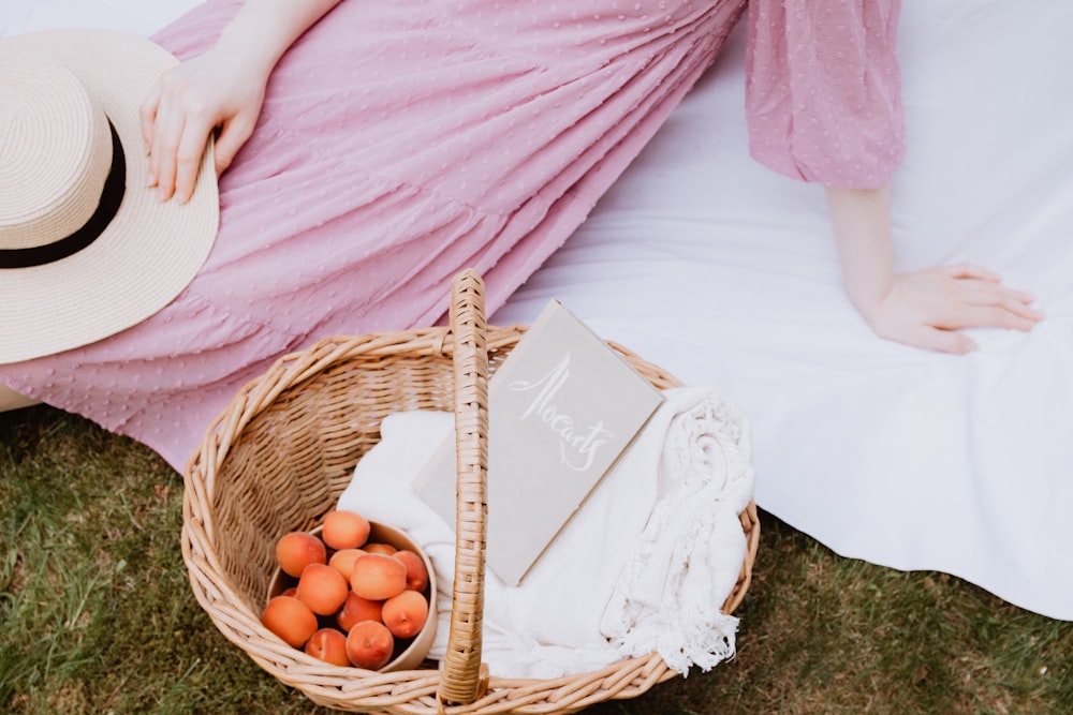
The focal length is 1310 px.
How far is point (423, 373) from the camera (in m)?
1.17
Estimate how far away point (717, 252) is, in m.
1.36
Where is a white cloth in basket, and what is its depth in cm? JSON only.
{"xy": [602, 551], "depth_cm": 103.6}
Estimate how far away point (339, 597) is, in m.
1.04
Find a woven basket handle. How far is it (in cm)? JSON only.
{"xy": [469, 491], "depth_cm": 86.0}
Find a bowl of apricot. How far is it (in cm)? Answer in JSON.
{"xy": [353, 594], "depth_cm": 104.8}
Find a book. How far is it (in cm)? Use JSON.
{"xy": [545, 437], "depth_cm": 106.7}
